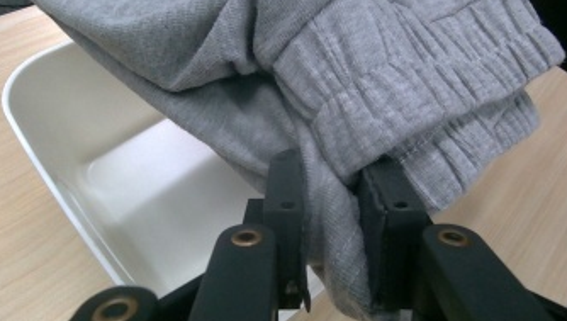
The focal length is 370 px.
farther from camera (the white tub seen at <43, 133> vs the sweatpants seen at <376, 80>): white tub
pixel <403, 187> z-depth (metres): 0.083
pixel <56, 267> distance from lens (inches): 9.6
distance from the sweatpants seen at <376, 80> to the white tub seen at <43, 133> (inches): 8.5
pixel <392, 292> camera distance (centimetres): 8.1
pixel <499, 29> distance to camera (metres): 0.115
